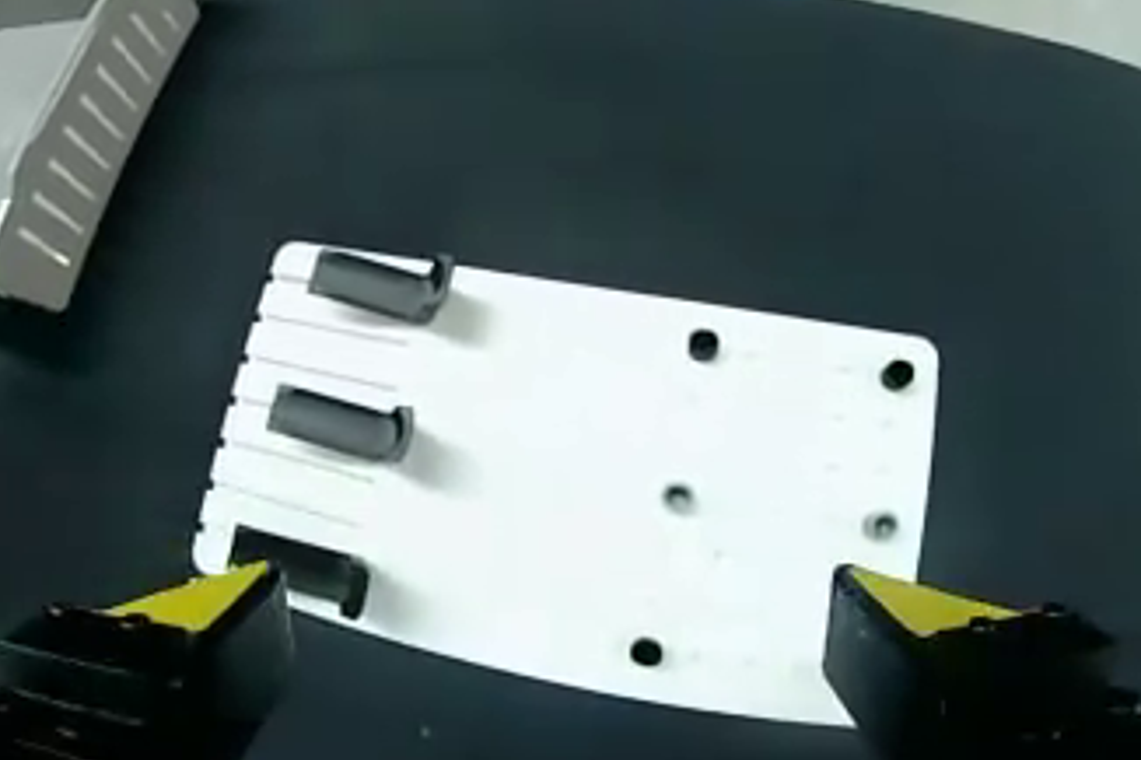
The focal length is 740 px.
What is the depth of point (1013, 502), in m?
0.259
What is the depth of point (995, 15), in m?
1.230
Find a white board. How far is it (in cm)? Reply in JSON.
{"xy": [635, 443], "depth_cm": 28.2}
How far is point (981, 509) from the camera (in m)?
0.260
